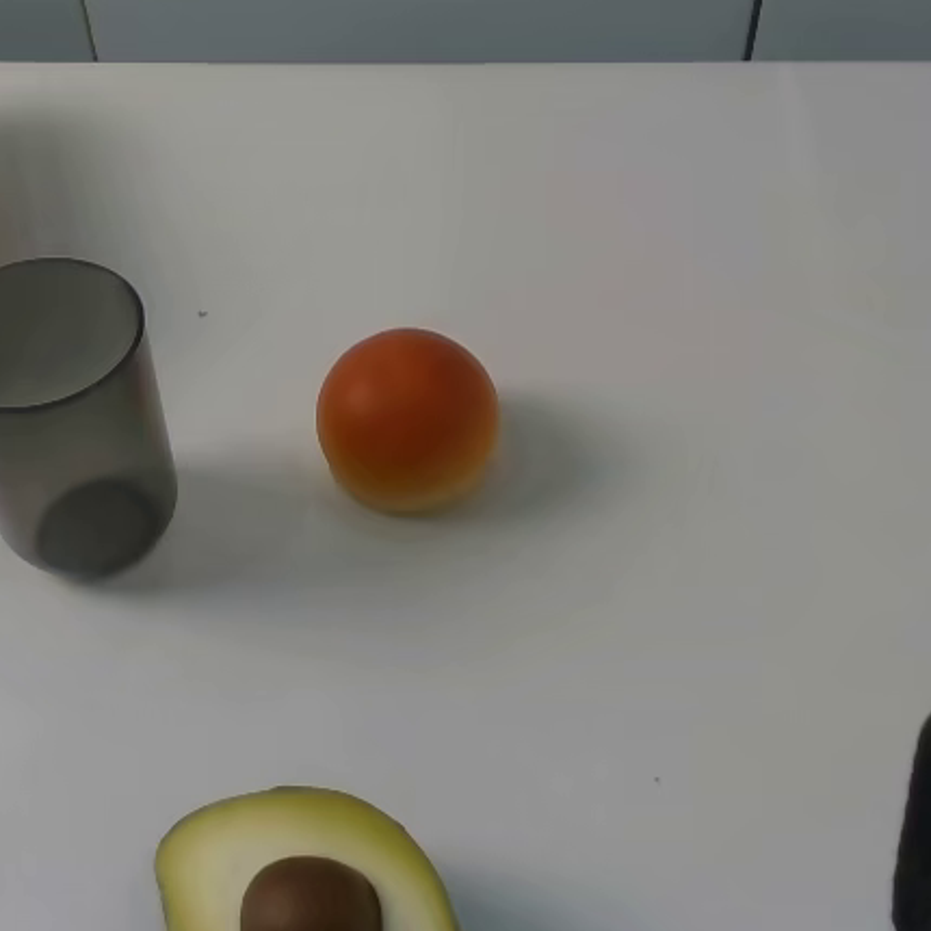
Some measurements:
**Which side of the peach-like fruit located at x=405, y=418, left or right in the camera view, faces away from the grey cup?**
Right

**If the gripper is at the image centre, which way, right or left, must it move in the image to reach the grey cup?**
Left

